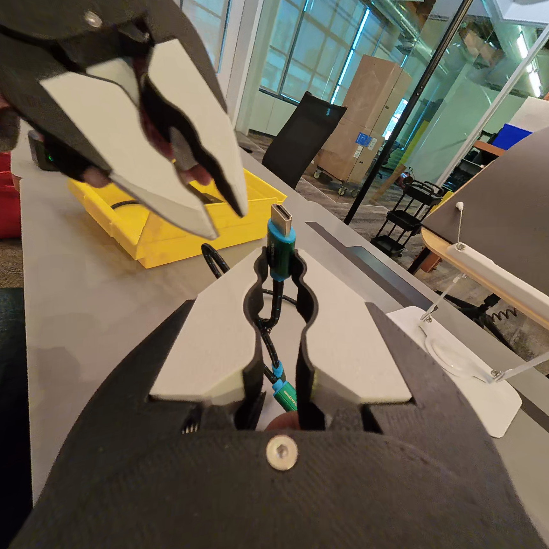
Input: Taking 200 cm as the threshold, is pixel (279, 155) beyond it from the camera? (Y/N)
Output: N
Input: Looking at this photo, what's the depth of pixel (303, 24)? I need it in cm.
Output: 450.8 cm
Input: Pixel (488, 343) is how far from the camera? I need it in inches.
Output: 21.0 in
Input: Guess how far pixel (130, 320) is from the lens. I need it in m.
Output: 0.302 m
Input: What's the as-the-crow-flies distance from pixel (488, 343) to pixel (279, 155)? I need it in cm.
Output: 122.3 cm
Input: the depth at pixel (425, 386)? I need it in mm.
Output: 65 mm
